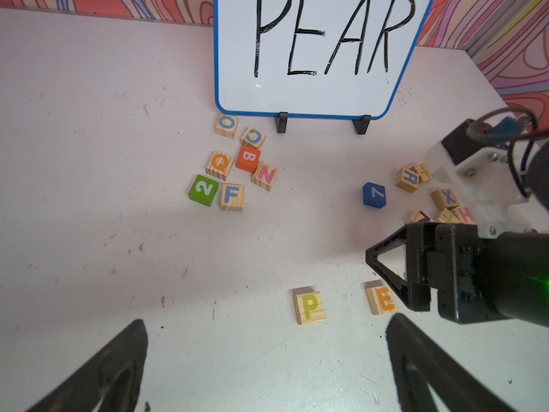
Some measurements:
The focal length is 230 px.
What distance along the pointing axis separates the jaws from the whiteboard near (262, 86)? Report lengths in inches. 12.4 in.
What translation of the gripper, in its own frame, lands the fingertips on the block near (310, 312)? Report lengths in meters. In the gripper frame, the offset from the fingertips to the block near (310, 312) is 0.059 m to the right, 0.135 m down and 0.119 m forward.
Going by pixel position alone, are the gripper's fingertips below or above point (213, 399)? In the 2D image, the gripper's fingertips are above point (213, 399).
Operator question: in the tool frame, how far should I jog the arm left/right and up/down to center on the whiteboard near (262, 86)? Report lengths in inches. The in-plane displacement from the gripper axis to the whiteboard near (262, 86) amounts to 0.3 in to the right and 3.0 in up.
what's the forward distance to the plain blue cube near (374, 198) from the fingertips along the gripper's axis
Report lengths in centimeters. About 24.9 cm along the axis.
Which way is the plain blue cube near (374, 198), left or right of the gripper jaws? right
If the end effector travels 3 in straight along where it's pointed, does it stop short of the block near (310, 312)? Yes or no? yes
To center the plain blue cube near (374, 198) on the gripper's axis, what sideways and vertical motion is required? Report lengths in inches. Move 6.9 in to the right and 2.5 in down.
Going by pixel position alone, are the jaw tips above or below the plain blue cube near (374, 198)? The jaw tips appear below the plain blue cube near (374, 198) in the photo.
